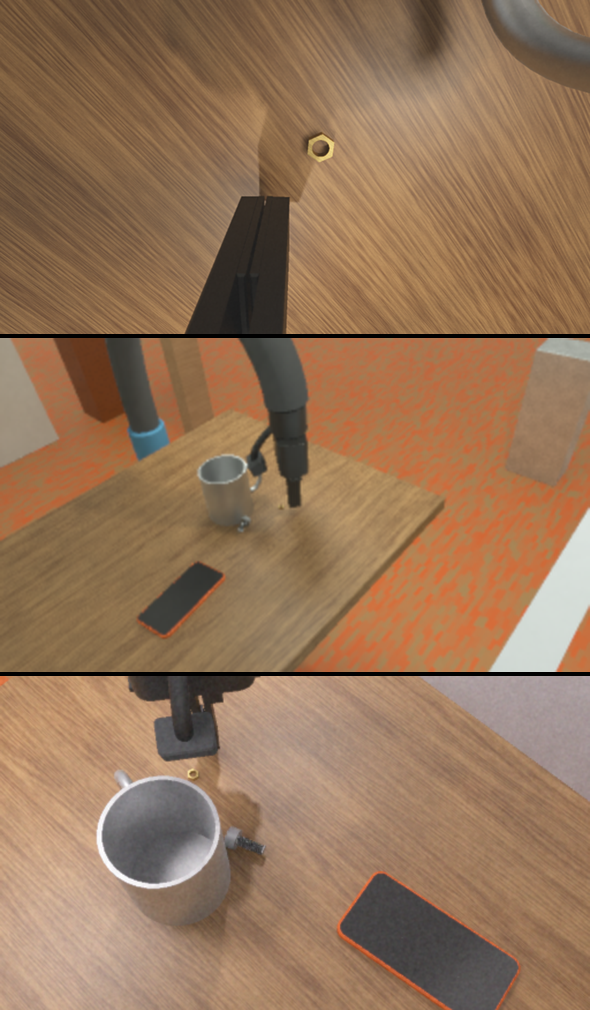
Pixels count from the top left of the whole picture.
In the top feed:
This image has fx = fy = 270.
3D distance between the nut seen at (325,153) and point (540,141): 8.4 centimetres
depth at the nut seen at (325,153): 10.7 centimetres
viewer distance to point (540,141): 10.7 centimetres
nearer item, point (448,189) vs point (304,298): point (448,189)
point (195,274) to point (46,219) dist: 7.1 centimetres
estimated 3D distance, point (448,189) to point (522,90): 4.5 centimetres
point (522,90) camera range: 10.1 centimetres
